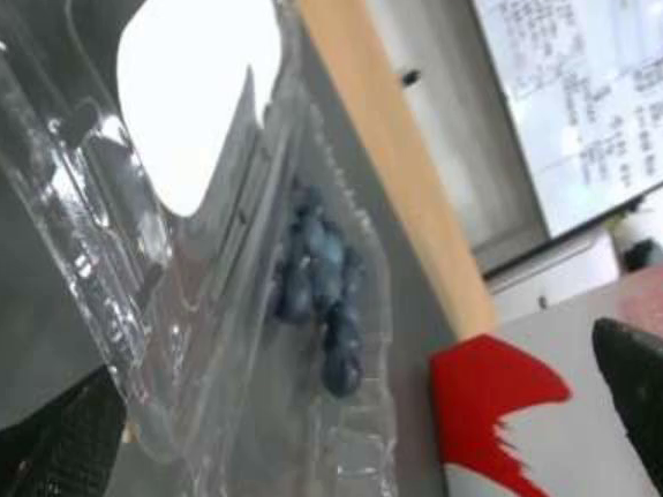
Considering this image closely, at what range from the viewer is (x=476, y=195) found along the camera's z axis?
3.347 metres

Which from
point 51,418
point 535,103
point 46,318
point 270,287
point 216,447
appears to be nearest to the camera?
point 51,418

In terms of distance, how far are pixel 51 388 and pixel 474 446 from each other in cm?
31.6

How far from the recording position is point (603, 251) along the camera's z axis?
10.486 feet

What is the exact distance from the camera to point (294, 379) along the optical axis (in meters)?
0.244

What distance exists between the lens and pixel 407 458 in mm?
354

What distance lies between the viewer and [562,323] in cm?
40.0

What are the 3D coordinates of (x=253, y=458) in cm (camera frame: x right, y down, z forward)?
(-2.9, 5.8, 20.1)

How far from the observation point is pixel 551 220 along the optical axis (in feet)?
10.479

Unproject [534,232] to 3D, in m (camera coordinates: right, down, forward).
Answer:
(1.218, -0.066, 3.451)

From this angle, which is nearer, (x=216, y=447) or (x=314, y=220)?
(x=216, y=447)

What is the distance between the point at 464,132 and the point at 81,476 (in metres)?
3.180

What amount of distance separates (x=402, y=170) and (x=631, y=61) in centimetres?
251.5

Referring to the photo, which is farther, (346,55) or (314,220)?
(346,55)

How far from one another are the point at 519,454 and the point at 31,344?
0.320m

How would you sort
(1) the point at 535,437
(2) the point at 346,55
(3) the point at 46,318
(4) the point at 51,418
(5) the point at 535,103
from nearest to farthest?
(4) the point at 51,418, (3) the point at 46,318, (1) the point at 535,437, (2) the point at 346,55, (5) the point at 535,103

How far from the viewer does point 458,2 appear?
109.75 inches

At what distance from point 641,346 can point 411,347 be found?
33.4 cm

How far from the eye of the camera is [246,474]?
0.640 feet

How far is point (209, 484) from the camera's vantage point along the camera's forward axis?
0.579ft

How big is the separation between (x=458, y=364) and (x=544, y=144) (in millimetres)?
2732

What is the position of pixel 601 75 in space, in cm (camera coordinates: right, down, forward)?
(125.5, -59.9, 271.9)

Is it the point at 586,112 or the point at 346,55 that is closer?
the point at 346,55
